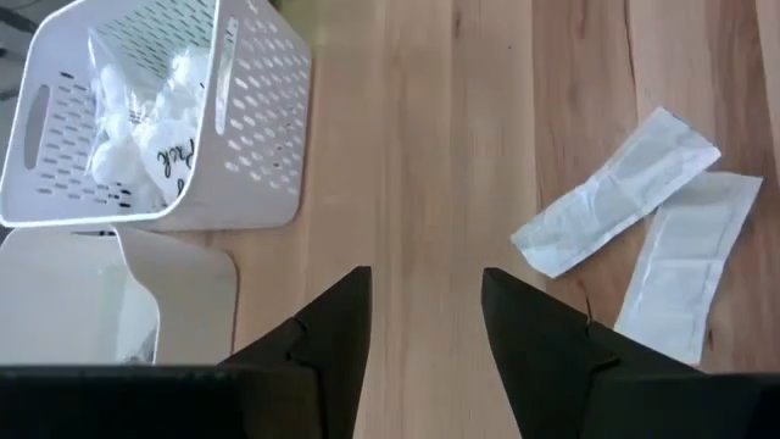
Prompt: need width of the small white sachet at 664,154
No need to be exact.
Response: 3 centimetres

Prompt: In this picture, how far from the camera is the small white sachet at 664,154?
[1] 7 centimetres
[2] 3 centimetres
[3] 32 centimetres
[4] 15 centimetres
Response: 4

